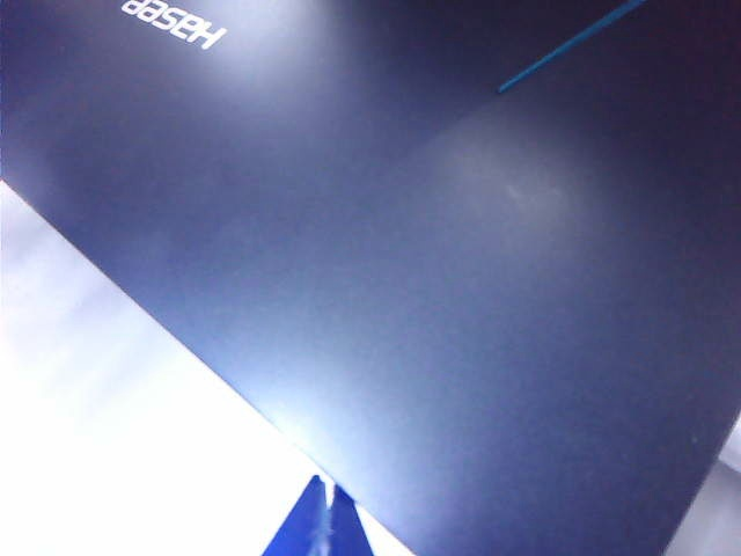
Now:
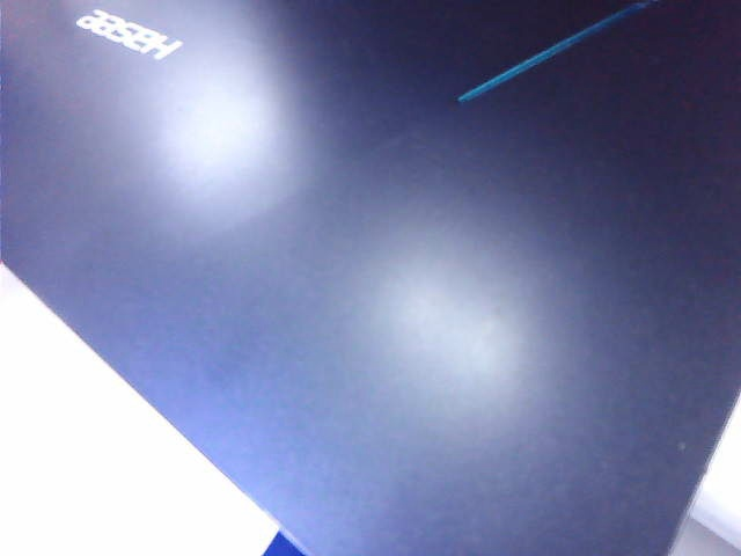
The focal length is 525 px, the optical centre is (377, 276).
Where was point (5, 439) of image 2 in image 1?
[27, 392]
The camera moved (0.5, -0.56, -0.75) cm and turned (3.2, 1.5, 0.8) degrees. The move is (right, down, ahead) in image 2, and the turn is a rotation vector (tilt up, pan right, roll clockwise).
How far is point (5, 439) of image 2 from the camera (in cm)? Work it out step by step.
Match in image 1: (27, 392)
Lens distortion: small
Without the rotation = (27, 392) rotated by (-3.2, -1.5, -0.8) degrees = (3, 431)
Shift in y = 431 - 439 = -8 px, too small to triangulate
Depth ~ 21.1 cm
